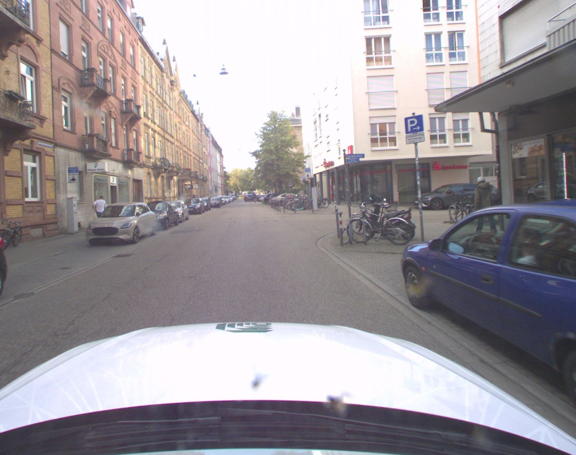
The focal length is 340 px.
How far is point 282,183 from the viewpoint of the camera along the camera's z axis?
48535 mm

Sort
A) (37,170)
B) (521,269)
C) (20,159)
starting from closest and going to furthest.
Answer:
(521,269) → (20,159) → (37,170)

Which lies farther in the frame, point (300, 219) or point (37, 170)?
point (300, 219)

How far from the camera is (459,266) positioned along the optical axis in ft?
12.2

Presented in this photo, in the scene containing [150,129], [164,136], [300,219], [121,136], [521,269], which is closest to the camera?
[521,269]

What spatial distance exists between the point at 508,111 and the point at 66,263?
12903mm

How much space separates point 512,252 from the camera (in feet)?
10.5

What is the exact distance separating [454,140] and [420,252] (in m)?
22.7

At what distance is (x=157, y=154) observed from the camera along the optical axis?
3185cm

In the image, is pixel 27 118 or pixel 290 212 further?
pixel 290 212

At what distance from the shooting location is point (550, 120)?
917 centimetres

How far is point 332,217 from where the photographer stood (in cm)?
1946

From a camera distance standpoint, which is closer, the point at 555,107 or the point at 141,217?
the point at 555,107

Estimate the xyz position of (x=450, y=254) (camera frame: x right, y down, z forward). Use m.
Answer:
(1.67, 0.26, 3.96)

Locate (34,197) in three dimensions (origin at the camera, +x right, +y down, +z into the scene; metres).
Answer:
(-11.02, -1.23, 13.31)

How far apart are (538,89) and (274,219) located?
12.7 meters

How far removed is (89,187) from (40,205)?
2302 mm

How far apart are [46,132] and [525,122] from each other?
1740cm

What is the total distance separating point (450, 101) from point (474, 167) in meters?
20.8

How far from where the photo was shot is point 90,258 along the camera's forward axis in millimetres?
9071

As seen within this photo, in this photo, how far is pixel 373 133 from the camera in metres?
23.6

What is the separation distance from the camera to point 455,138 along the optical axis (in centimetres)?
2817

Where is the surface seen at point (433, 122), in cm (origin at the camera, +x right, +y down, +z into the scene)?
(965, -718, 2424)
